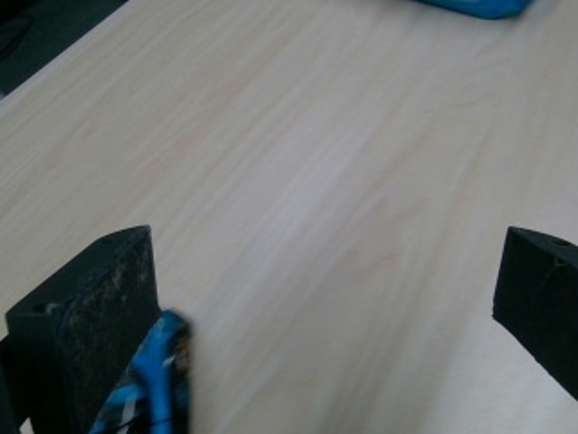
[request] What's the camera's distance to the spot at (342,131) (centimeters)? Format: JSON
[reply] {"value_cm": 27.3}
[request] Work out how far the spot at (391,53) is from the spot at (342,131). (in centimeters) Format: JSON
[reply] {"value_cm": 8.7}
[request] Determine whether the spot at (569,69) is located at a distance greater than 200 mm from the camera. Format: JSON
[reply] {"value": true}
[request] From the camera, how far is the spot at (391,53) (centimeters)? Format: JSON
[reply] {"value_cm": 30.6}
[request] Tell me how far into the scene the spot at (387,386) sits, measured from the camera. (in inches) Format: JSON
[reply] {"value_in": 7.4}
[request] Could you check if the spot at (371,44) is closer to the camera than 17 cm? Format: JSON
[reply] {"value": false}
